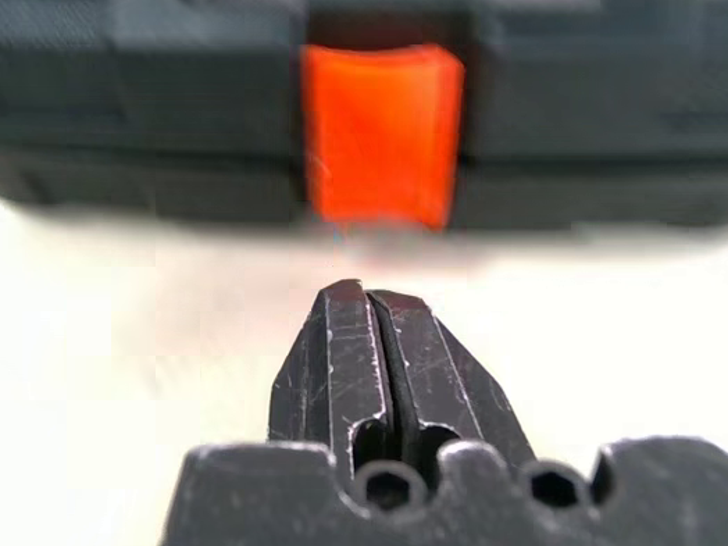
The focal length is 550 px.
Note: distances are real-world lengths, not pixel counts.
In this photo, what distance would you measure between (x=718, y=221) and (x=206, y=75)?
0.442 ft

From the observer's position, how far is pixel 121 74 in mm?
113

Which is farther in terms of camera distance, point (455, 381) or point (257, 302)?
point (257, 302)

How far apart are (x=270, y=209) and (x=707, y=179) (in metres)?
0.104

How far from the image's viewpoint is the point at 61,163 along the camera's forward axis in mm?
132

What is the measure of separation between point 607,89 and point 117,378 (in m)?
0.120

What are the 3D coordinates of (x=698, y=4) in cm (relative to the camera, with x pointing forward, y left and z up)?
(11.2, -6.4, 5.2)

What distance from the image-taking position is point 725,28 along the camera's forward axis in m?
0.113

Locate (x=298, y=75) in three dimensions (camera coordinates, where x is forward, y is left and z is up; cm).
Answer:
(11.0, 1.3, 3.9)

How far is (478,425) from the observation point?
0.064 metres

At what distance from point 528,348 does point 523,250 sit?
0.030 meters

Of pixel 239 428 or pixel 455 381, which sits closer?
pixel 455 381

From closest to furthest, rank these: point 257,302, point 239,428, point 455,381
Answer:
point 455,381
point 239,428
point 257,302

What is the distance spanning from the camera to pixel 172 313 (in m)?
0.130

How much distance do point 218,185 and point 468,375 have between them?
0.085 metres

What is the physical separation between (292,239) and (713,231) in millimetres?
114

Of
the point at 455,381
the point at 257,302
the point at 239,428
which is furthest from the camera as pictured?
the point at 257,302

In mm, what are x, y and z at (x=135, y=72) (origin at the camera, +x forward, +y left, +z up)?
(113, 47, 42)

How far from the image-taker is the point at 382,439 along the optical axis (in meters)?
0.063

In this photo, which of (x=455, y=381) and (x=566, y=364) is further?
(x=566, y=364)

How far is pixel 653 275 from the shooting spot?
144 mm

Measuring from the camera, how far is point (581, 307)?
0.449ft

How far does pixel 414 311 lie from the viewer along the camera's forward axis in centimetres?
8.1
